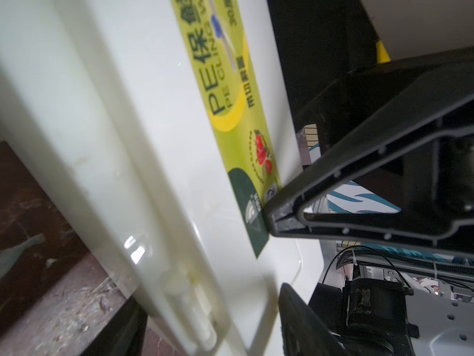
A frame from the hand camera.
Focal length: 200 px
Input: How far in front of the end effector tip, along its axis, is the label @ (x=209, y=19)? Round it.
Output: Close to 1 cm.
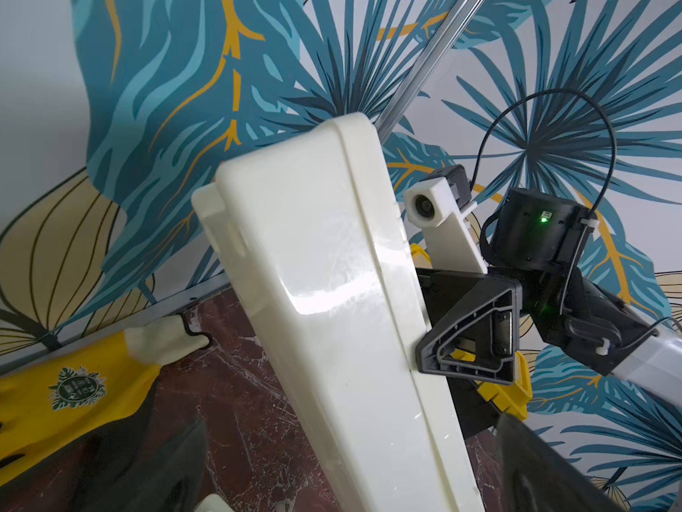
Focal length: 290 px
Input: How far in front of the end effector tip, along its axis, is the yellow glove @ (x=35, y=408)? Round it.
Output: Close to 11 cm.
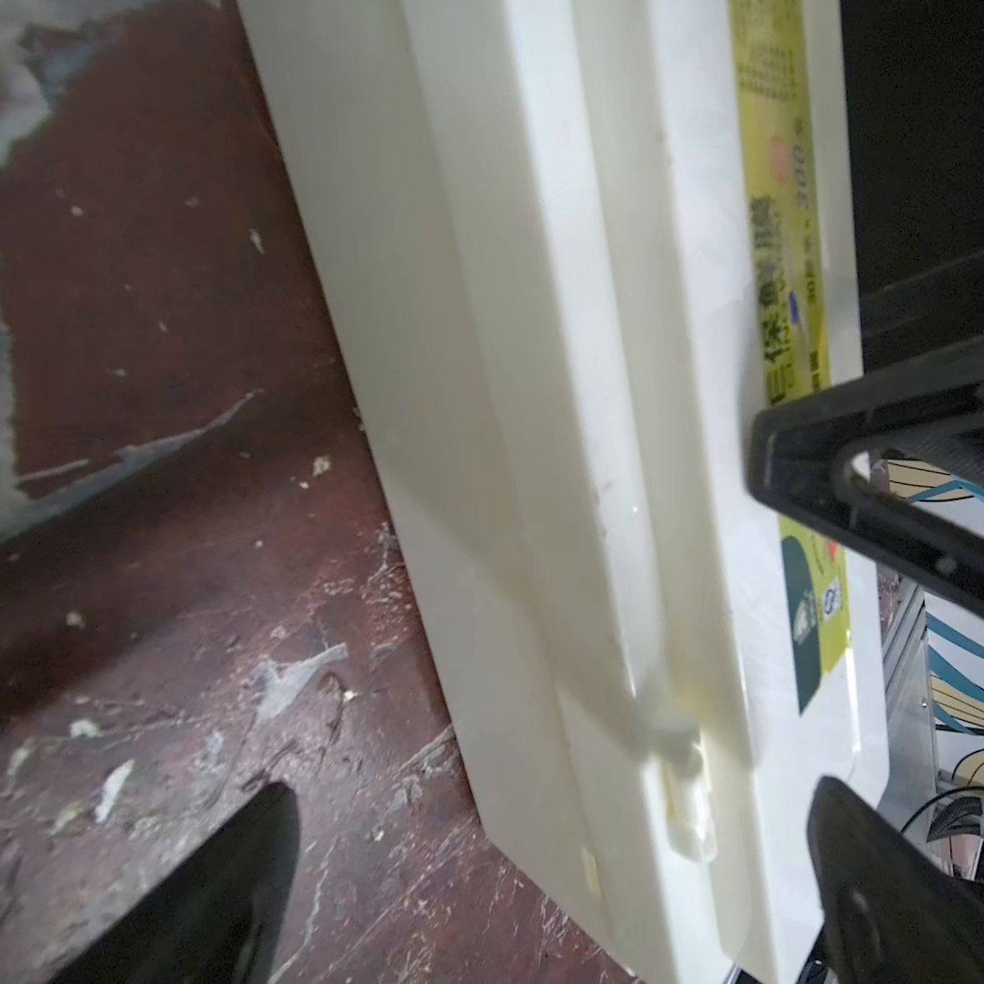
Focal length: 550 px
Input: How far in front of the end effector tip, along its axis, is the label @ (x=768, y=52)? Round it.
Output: Close to 6 cm.
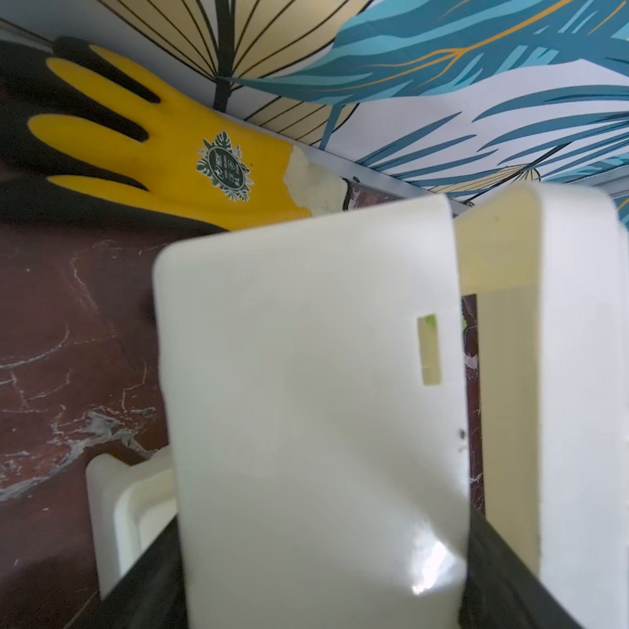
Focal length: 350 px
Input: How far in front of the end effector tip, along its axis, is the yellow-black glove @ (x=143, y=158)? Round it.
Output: Close to 15 cm.
